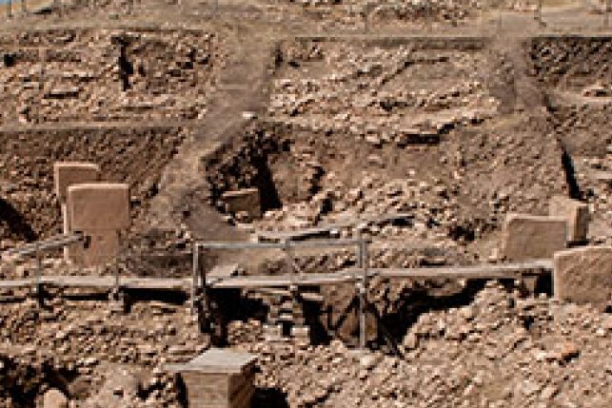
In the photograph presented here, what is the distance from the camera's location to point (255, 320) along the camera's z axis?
1729 cm

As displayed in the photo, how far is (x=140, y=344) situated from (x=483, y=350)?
4.44 metres

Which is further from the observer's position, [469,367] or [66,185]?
[66,185]

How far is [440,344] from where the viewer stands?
647 inches

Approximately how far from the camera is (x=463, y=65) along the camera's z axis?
25875 millimetres

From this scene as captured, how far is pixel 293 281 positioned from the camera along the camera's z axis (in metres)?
17.0

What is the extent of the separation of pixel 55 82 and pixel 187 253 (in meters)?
8.15

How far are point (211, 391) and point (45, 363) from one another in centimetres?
279

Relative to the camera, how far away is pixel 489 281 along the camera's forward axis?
1709cm

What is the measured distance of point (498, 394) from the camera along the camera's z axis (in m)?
14.4

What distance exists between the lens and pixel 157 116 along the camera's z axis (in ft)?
79.3

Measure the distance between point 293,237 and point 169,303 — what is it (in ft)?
9.55

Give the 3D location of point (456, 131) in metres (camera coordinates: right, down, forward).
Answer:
(2.72, -1.31, 23.04)

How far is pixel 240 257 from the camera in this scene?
719 inches

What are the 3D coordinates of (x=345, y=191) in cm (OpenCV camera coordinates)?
(70, -22, 2258)

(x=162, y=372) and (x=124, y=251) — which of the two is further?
(x=124, y=251)

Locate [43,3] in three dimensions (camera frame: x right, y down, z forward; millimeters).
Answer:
(-7540, -5761, 36237)

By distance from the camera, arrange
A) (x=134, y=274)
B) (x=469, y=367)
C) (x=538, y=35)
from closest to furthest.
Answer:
(x=469, y=367), (x=134, y=274), (x=538, y=35)

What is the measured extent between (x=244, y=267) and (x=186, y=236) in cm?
120

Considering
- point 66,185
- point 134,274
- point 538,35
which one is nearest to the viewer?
point 134,274

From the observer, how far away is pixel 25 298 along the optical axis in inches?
671

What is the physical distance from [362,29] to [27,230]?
10.2 metres

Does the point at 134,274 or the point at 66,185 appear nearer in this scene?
the point at 134,274
